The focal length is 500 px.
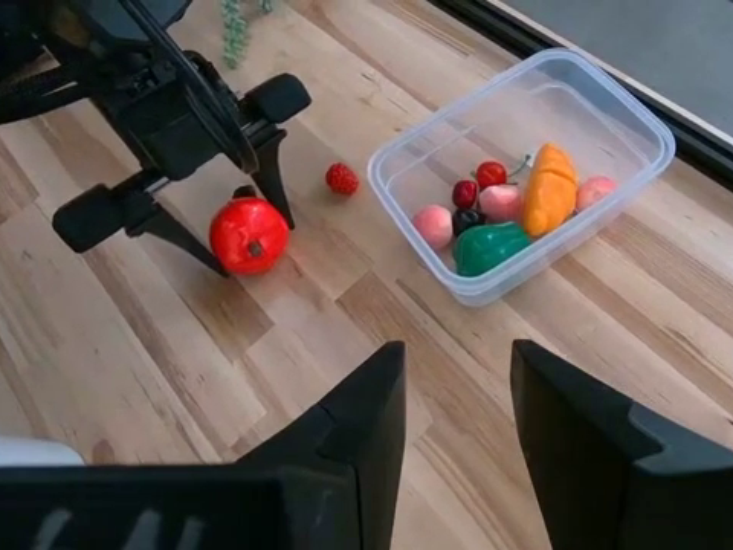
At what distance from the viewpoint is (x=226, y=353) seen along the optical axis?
391mm

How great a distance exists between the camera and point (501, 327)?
35.2 cm

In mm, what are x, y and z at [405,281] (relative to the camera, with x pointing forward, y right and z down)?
(383, 31, 5)

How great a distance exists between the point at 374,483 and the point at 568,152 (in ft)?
1.278

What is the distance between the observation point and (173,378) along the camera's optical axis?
1.288 feet

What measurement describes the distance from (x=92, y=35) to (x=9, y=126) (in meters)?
0.351

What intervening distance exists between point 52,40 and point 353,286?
0.237 meters

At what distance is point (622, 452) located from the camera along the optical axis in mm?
57

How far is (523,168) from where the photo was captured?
396mm

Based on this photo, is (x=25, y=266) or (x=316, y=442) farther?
(x=25, y=266)

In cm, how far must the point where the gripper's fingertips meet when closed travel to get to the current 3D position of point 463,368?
24.8

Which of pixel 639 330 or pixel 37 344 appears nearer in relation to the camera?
pixel 639 330

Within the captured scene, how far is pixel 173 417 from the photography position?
1.246 ft

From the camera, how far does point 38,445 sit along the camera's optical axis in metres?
0.362

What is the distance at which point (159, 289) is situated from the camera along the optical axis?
0.429 m

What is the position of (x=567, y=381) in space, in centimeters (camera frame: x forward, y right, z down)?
(7.9, 3.4, 1.8)

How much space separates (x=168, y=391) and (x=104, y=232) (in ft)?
0.428

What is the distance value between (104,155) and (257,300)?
23.9cm

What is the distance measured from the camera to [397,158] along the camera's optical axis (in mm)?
336

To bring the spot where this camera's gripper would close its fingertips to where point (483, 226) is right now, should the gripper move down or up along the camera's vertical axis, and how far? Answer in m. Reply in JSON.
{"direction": "up", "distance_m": 0.053}

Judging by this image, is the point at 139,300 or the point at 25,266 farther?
the point at 25,266

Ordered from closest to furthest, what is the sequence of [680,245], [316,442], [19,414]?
[316,442] → [680,245] → [19,414]

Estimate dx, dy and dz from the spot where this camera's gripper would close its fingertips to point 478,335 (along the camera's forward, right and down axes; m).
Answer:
(0.246, 0.060, 0.025)

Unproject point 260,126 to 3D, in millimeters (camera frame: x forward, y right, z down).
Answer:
(363, -74, -106)

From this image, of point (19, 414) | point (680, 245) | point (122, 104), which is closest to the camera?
point (122, 104)

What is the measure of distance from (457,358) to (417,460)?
7.5 cm

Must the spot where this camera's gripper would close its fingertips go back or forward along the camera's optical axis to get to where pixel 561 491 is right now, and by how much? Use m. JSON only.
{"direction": "back", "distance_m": 0.032}
